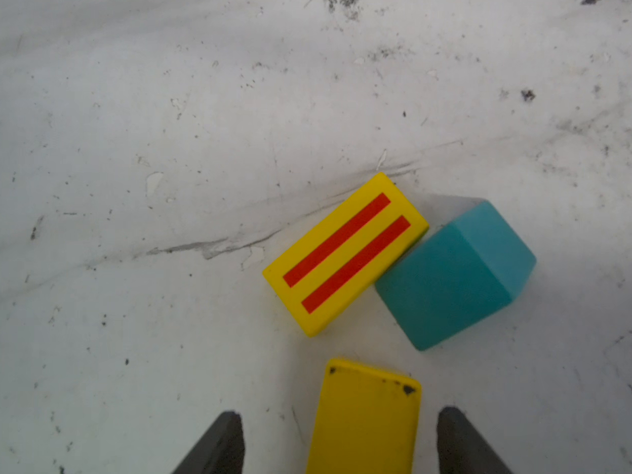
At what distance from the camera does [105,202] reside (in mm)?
154

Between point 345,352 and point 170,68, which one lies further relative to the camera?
point 170,68

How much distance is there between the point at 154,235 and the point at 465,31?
0.167 metres

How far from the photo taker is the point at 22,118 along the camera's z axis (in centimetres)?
16.8

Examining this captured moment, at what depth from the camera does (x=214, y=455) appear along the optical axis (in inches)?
3.13

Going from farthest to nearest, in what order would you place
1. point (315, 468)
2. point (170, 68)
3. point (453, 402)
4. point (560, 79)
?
point (170, 68)
point (560, 79)
point (453, 402)
point (315, 468)

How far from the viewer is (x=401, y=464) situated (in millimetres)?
94

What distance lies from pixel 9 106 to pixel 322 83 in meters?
0.149

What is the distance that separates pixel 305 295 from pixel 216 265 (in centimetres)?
4.3

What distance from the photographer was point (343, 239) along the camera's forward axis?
0.124m

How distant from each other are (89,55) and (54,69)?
18 mm

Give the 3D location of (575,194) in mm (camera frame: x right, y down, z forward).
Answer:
(107, -16, 134)

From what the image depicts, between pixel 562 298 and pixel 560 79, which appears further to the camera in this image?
pixel 560 79

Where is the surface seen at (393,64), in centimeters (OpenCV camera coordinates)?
(3.7, -7.6, 15.7)

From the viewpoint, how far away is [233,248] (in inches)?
5.63

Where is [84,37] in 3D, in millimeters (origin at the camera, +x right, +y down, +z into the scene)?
(-115, -94, 177)

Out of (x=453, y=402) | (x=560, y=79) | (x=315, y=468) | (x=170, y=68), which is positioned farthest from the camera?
(x=170, y=68)

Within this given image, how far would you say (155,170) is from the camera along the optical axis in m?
0.155

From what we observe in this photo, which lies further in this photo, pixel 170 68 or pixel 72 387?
pixel 170 68

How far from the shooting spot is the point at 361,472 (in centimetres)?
9.5

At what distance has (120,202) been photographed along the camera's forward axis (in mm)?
153

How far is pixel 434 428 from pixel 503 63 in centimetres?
14.9

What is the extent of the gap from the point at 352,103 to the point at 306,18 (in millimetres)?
50
